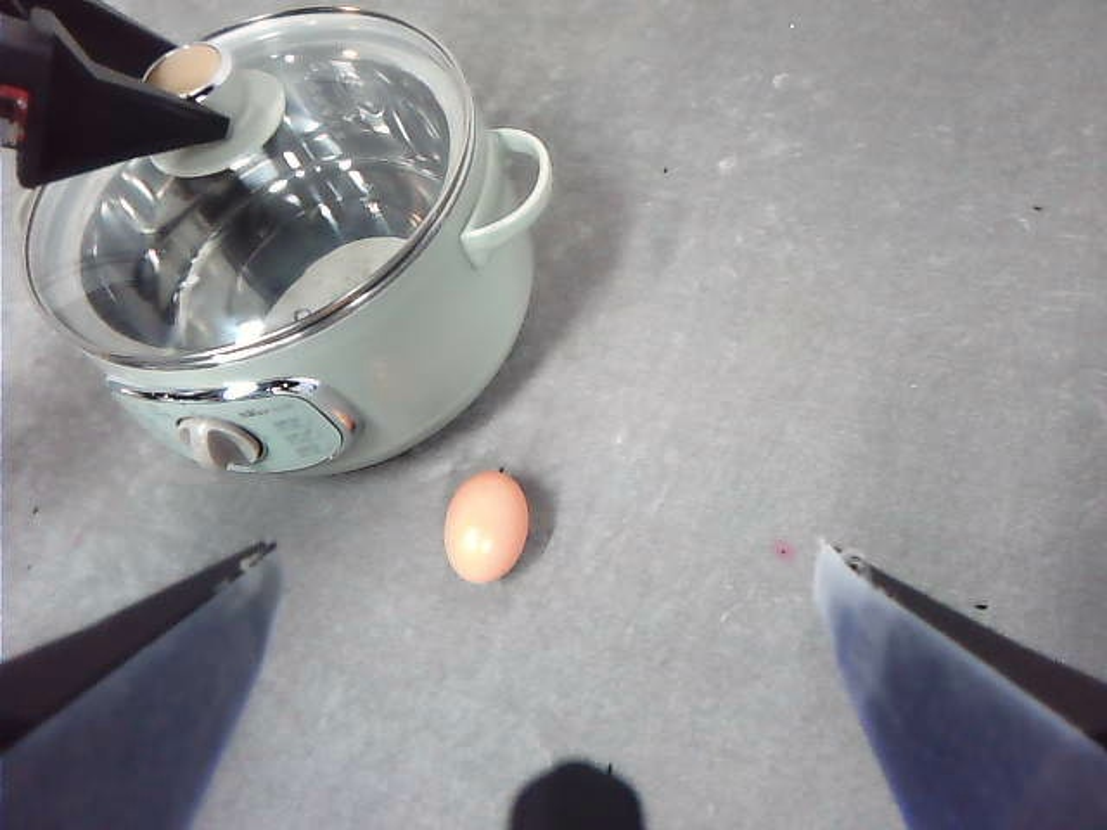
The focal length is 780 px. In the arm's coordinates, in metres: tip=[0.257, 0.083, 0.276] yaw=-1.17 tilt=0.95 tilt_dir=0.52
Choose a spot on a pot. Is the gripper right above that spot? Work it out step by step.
Pot: pixel (435, 338)
Where the gripper would land: (660, 781)
Gap right in the image ≈ -0.093 m
Gap up in the image ≈ 0.186 m
Image right, in the arm's axes = (cos(yaw), sin(yaw)) = (cos(-1.17), sin(-1.17)) = (0.390, -0.921)
Image up, in the arm's axes = (-sin(yaw), cos(yaw)) = (0.921, 0.390)
Move = gap right · image right + gap up · image up = -0.093 · (0.390, -0.921) + 0.186 · (0.921, 0.390) = (0.135, 0.158) m
Goal = tip + move = (0.257, 0.083) + (0.135, 0.158) = (0.392, 0.241) m
Length of the move = √(0.135² + 0.158²) = 0.208 m
Lined up (within 0.02 m)? 0.208 ≥ 0.02, so no
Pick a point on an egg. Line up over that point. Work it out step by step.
Egg: pixel (486, 528)
Where the gripper would land: (660, 781)
Gap right in the image ≈ -0.076 m
Gap up in the image ≈ 0.109 m
Image right, in the arm's axes = (cos(yaw), sin(yaw)) = (cos(-1.17), sin(-1.17)) = (0.390, -0.921)
Image up, in the arm's axes = (-sin(yaw), cos(yaw)) = (0.921, 0.390)
Move = gap right · image right + gap up · image up = -0.076 · (0.390, -0.921) + 0.109 · (0.921, 0.390) = (0.071, 0.113) m
Goal = tip + move = (0.257, 0.083) + (0.071, 0.113) = (0.328, 0.196) m
Length of the move = √(0.071² + 0.113²) = 0.133 m
Already lined up (within 0.02 m)? 0.133 ≥ 0.02, so no
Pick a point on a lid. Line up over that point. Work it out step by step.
Lid: pixel (331, 192)
Where the gripper would land: (660, 781)
Gap right in the image ≈ -0.178 m
Gap up in the image ≈ 0.323 m
Image right, in the arm's axes = (cos(yaw), sin(yaw)) = (cos(-1.17), sin(-1.17)) = (0.390, -0.921)
Image up, in the arm's axes = (-sin(yaw), cos(yaw)) = (0.921, 0.390)
Move = gap right · image right + gap up · image up = -0.178 · (0.390, -0.921) + 0.323 · (0.921, 0.390) = (0.228, 0.290) m
Goal = tip + move = (0.257, 0.083) + (0.228, 0.290) = (0.485, 0.373) m
Length of the move = √(0.228² + 0.290²) = 0.369 m
Already lined up (within 0.02 m)? 0.369 ≥ 0.02, so no
